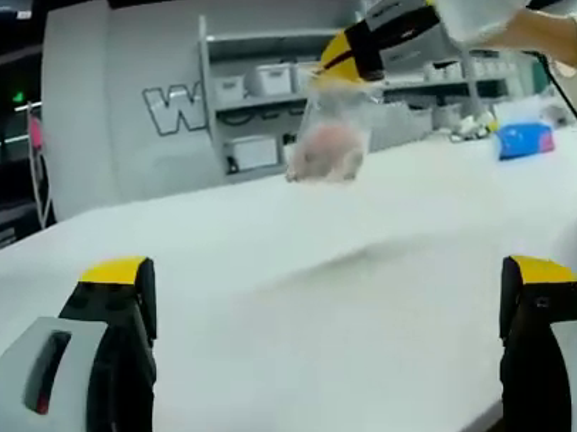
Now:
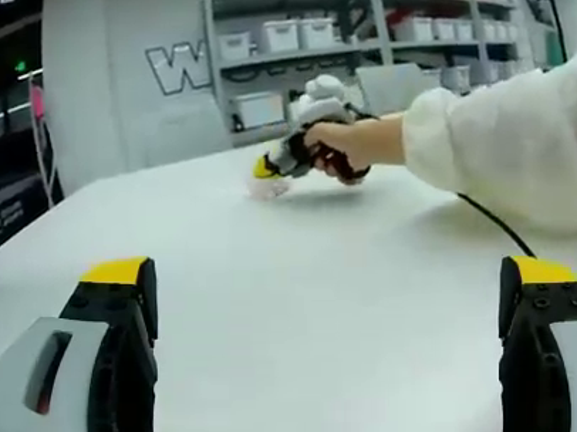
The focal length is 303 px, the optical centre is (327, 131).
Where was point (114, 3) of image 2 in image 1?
[113, 41]
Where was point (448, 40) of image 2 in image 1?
[438, 80]
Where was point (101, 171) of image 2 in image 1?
[96, 206]
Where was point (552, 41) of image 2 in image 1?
[539, 73]
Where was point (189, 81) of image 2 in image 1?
[185, 123]
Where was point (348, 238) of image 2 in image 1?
[334, 240]
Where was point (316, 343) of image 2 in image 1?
[298, 314]
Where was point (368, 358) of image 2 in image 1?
[347, 323]
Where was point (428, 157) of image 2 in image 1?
moved
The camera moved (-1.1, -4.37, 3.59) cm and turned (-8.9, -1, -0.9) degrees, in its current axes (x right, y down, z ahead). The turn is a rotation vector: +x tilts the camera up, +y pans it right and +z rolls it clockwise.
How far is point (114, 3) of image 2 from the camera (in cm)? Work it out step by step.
In image 1: (113, 41)
Lens distortion: too large to triangulate
Depth by eye ≈ 213.5 cm
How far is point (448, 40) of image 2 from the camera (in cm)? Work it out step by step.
In image 1: (438, 80)
Lens distortion: too large to triangulate
Depth by eye ≈ 313.9 cm
